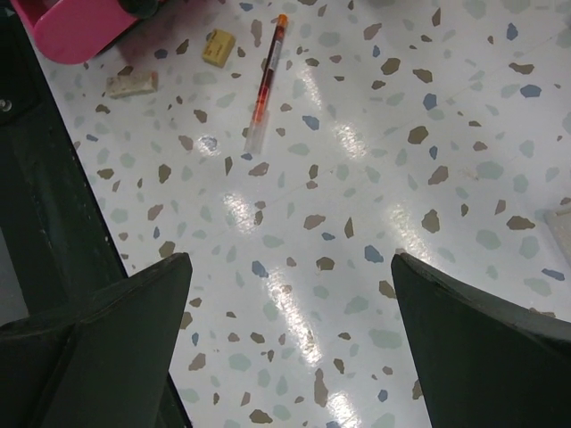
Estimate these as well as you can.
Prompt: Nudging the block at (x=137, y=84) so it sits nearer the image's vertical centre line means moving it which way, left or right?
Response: right

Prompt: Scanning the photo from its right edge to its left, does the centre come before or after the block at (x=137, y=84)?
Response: before

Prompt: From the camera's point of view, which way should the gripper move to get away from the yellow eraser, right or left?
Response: right

